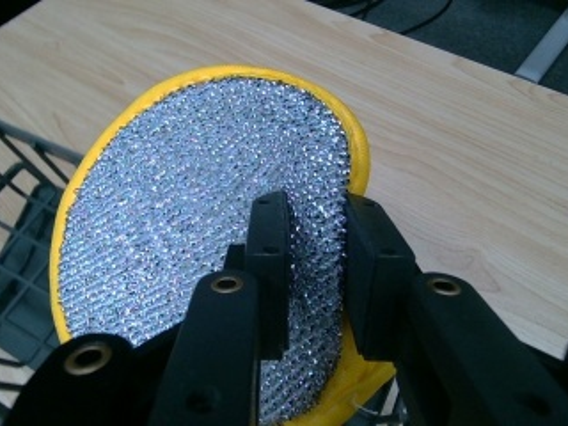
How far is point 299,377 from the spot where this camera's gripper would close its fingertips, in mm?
40

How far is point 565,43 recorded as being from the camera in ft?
3.932

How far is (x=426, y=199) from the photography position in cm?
25.6

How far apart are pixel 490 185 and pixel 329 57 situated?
16.9 cm

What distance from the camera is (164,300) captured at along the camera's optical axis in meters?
0.110

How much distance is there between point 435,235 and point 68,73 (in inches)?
13.26

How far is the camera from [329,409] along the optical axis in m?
0.088

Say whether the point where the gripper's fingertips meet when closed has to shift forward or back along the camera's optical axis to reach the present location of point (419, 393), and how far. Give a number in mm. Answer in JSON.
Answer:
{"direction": "back", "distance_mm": 45}

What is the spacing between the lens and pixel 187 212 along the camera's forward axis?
11.8 cm

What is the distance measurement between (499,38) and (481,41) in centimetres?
6.2

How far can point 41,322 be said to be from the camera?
0.700ft

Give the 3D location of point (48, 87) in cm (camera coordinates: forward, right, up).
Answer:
(33.7, -20.8, 11.0)

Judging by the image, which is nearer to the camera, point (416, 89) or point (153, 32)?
point (416, 89)

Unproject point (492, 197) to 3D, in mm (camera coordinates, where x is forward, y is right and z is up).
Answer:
(253, 137, 10)

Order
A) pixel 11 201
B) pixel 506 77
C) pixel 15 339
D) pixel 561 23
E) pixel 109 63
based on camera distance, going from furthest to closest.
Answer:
1. pixel 561 23
2. pixel 109 63
3. pixel 506 77
4. pixel 11 201
5. pixel 15 339

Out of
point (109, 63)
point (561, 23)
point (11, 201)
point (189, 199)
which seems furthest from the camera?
point (561, 23)

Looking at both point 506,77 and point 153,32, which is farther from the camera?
point 153,32

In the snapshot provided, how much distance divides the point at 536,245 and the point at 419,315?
212mm

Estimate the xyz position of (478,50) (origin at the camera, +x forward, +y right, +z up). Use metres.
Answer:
(1.252, 0.633, 0.529)

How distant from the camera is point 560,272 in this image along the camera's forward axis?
0.226 metres

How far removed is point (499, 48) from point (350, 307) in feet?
4.793

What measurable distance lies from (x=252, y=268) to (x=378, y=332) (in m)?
0.029

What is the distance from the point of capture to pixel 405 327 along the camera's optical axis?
75mm

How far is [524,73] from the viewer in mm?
1145

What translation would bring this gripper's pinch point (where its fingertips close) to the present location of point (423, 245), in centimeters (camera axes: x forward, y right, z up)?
(12.8, 7.9, -1.4)

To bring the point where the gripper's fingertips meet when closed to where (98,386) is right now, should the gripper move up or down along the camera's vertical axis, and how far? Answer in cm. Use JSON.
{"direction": "down", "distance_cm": 1.7}

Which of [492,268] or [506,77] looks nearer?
[492,268]
